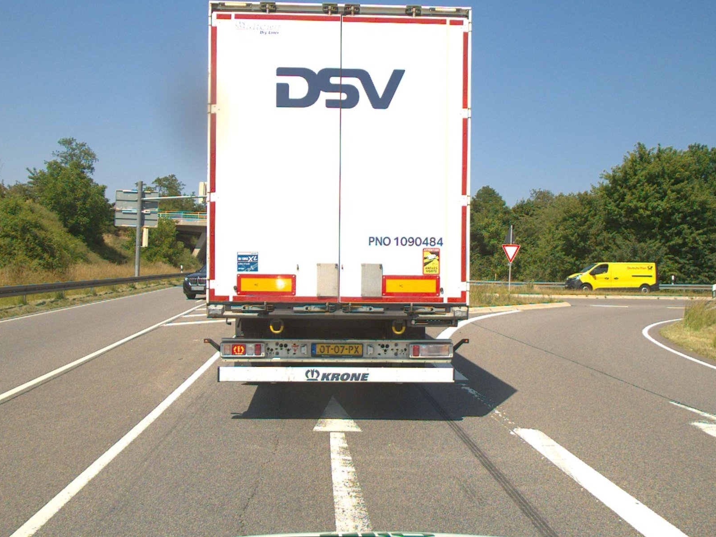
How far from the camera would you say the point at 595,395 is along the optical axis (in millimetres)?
8981

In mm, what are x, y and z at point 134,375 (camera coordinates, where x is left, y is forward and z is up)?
(3071, 9846, -1401)

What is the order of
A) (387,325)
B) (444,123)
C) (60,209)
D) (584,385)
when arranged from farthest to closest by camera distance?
1. (60,209)
2. (584,385)
3. (387,325)
4. (444,123)

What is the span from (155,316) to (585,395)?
14.8 metres

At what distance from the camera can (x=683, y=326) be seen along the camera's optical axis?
21.6 meters

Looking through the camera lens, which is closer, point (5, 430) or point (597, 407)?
point (5, 430)

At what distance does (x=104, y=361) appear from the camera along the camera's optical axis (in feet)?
36.8

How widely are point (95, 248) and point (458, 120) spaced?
7046 centimetres

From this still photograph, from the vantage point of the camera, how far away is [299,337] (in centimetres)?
990

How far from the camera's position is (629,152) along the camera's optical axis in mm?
53645

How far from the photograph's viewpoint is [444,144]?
745 cm

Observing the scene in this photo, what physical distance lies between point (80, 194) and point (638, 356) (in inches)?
2532

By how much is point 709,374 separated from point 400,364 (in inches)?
213

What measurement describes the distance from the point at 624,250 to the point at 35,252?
39964mm

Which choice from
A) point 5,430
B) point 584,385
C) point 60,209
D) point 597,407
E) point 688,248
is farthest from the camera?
point 60,209

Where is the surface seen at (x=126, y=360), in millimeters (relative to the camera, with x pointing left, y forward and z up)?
(3649, 11297, -1389)

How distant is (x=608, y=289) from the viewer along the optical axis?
131 ft

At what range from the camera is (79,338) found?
48.2 ft

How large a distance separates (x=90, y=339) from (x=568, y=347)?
9564mm

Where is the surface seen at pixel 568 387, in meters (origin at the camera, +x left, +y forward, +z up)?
(-2.75, 9.57, -1.49)

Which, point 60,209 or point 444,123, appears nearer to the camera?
point 444,123

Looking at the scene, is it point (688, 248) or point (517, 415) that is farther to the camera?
point (688, 248)

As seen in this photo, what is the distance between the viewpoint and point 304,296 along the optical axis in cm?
694
